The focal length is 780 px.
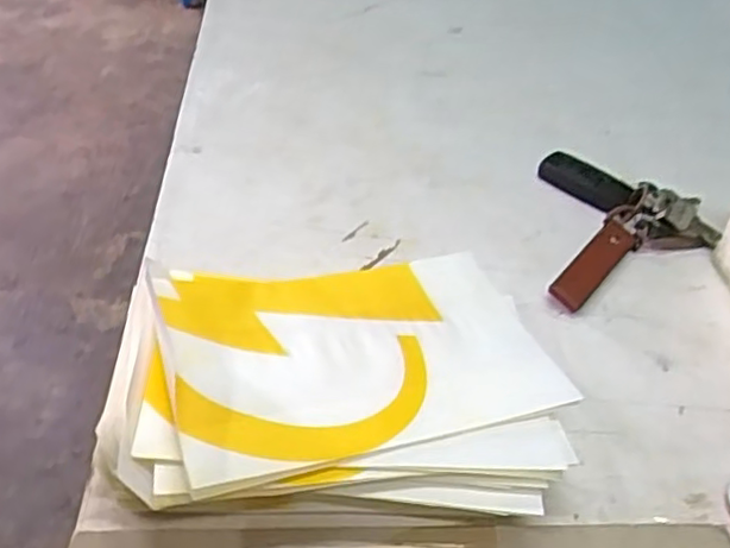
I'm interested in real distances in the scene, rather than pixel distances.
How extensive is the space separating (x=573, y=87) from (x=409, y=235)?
0.731 ft

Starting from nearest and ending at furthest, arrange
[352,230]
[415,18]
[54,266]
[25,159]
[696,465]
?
[696,465] < [352,230] < [415,18] < [54,266] < [25,159]

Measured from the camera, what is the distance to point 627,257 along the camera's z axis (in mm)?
474

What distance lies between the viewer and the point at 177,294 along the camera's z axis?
36.2 cm

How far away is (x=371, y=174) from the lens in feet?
1.711

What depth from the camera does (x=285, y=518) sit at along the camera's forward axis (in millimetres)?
333

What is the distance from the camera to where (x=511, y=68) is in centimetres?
62.5

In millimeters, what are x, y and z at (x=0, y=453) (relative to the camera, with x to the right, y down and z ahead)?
(-538, 265, 1147)

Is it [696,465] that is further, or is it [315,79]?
[315,79]

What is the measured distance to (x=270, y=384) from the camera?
0.336m

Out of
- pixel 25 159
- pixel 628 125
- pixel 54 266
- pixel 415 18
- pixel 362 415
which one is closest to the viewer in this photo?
pixel 362 415

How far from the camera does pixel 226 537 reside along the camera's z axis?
325mm

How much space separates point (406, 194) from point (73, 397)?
0.914m

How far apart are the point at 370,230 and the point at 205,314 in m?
0.153

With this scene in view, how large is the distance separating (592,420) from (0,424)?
1067 mm

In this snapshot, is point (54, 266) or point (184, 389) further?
point (54, 266)

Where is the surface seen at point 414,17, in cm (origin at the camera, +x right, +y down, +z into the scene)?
(4.4, -23.0, 69.6)

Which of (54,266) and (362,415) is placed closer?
(362,415)

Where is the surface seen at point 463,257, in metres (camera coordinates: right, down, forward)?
(0.053, -0.009, 0.418)

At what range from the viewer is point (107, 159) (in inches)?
67.64

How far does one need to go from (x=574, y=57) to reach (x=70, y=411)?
0.944 meters

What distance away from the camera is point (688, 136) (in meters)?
0.574

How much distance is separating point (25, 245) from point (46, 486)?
0.630 m
